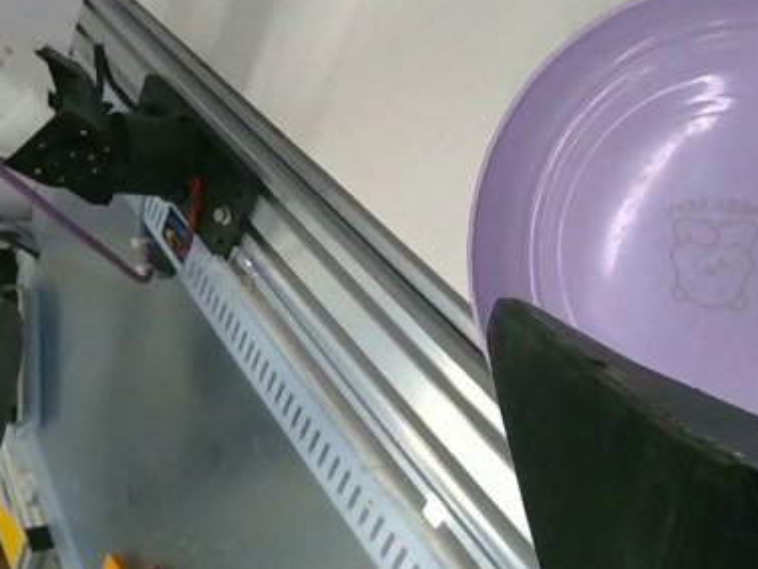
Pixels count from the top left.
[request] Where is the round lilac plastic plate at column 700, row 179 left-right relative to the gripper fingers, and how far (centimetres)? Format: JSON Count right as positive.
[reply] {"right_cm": 16.7}
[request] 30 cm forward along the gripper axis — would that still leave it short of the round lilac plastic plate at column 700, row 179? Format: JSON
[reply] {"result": false}
